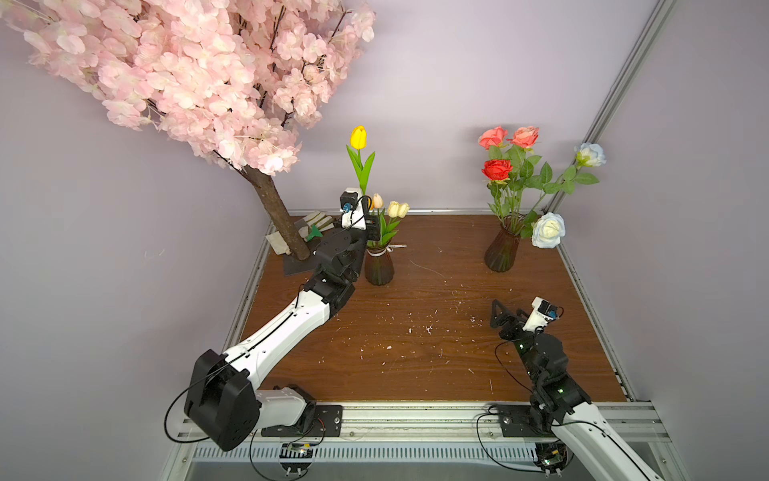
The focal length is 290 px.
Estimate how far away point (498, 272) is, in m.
1.038
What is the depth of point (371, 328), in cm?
91.2
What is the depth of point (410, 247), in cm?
112.5
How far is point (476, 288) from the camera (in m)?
1.001
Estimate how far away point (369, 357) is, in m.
0.857
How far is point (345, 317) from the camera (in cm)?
93.7
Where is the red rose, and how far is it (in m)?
(497, 171), 0.792 m
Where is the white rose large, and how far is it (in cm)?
(546, 233), 70.6 cm
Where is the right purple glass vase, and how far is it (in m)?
(501, 252), 0.975 m
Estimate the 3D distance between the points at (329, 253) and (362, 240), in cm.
11.5
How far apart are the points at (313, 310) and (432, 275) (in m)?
0.591
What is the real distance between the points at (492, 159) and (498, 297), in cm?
45.2
